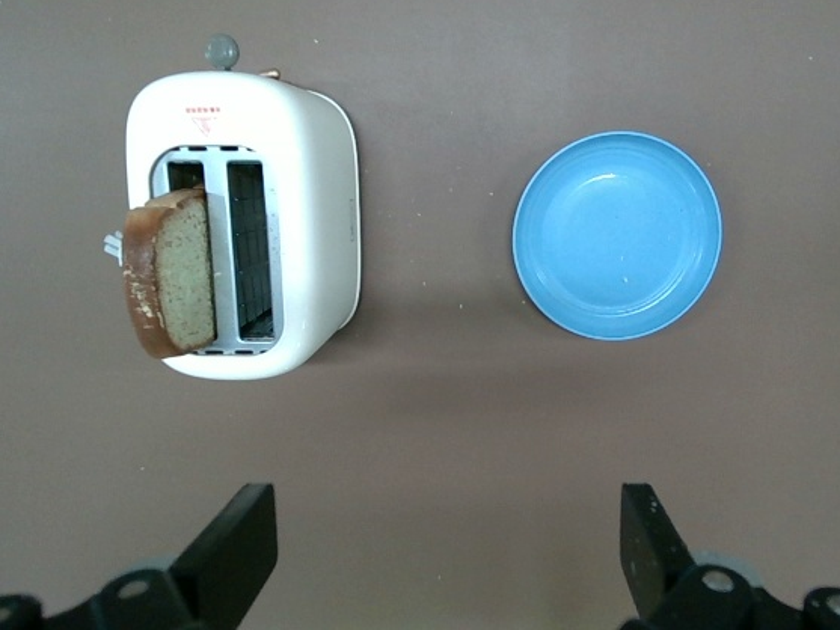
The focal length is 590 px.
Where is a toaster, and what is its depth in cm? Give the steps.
Location: (266, 143)
Endpoints: (237, 72), (251, 378)
Apparent size = √((251 - 237)² + (378 - 72)²) = 306 px
Actual size ≈ 21.6 cm
Distance = focal length · actual size / apparent size = 590 · 21.6 / 306 = 41.6 cm
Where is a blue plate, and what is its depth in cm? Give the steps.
Location: (619, 214)
Endpoints: (541, 310), (692, 160)
Apparent size = √((692 - 541)² + (310 - 160)²) = 213 px
Actual size ≈ 19.9 cm
Distance = focal length · actual size / apparent size = 590 · 19.9 / 213 = 55.1 cm
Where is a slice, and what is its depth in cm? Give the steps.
Location: (169, 290)
Endpoints: (162, 197), (174, 354)
Apparent size = √((174 - 162)² + (354 - 197)²) = 157 px
Actual size ≈ 10.2 cm
Distance = focal length · actual size / apparent size = 590 · 10.2 / 157 = 38.3 cm
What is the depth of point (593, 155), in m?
0.548
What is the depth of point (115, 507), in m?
0.623
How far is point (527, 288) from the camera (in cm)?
55.9
